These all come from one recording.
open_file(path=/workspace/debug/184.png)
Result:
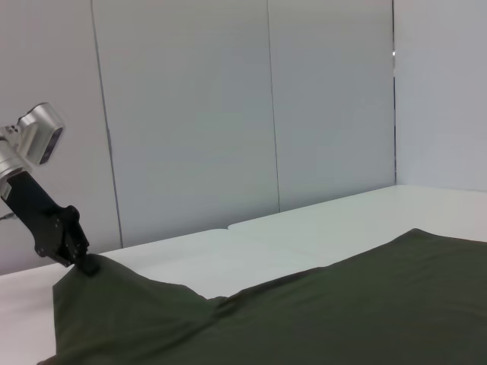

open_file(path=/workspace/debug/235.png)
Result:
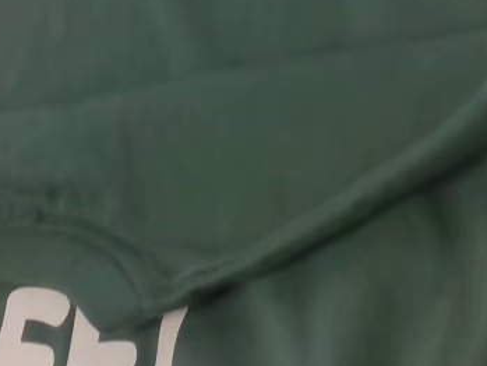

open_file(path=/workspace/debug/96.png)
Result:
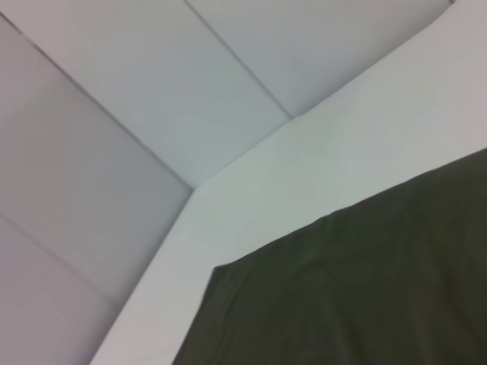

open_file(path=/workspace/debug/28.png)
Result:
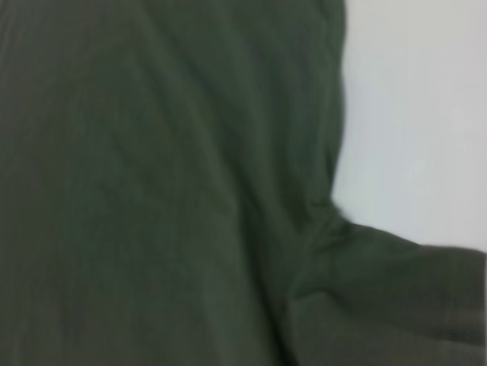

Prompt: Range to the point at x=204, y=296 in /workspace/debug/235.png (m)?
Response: Judging by eye, the point at x=204, y=296 in /workspace/debug/235.png is 0.285m from the camera.

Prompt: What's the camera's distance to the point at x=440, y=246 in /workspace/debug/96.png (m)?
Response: Measured from the camera, the point at x=440, y=246 in /workspace/debug/96.png is 0.421m away.

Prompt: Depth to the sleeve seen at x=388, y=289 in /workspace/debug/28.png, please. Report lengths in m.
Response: The camera is separated from the sleeve seen at x=388, y=289 in /workspace/debug/28.png by 0.277m.

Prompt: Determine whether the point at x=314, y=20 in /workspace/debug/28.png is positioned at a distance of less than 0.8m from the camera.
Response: Yes

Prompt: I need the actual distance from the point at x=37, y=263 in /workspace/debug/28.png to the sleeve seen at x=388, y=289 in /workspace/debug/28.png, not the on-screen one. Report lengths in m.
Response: The distance separating the point at x=37, y=263 in /workspace/debug/28.png and the sleeve seen at x=388, y=289 in /workspace/debug/28.png is roughly 0.287m.

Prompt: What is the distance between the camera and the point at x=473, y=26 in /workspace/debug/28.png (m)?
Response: The estimated depth of the point at x=473, y=26 in /workspace/debug/28.png from the camera is 0.323m.

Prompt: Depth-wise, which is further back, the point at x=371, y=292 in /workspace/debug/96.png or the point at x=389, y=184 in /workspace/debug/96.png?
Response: Between the point at x=371, y=292 in /workspace/debug/96.png and the point at x=389, y=184 in /workspace/debug/96.png, the more distant from the lens is the point at x=389, y=184 in /workspace/debug/96.png.

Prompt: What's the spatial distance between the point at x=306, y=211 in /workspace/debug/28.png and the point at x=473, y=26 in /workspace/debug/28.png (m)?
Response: The point at x=306, y=211 in /workspace/debug/28.png and the point at x=473, y=26 in /workspace/debug/28.png sit about 0.173m from each other.

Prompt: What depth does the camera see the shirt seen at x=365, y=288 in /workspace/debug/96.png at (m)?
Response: Judging by eye, the shirt seen at x=365, y=288 in /workspace/debug/96.png is 0.458m from the camera.

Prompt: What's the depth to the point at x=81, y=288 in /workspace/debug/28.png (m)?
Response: The estimated depth of the point at x=81, y=288 in /workspace/debug/28.png from the camera is 0.366m.

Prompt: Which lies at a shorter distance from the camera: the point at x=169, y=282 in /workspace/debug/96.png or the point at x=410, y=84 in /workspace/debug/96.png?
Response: Of the two, the point at x=169, y=282 in /workspace/debug/96.png and the point at x=410, y=84 in /workspace/debug/96.png, the one nearest the camera is the point at x=410, y=84 in /workspace/debug/96.png.

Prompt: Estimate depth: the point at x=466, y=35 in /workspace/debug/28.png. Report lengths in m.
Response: The depth of the point at x=466, y=35 in /workspace/debug/28.png is 0.322m.

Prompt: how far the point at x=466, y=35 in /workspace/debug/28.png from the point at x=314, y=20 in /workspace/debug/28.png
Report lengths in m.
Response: The distance from the point at x=466, y=35 in /workspace/debug/28.png to the point at x=314, y=20 in /workspace/debug/28.png is 0.119m.

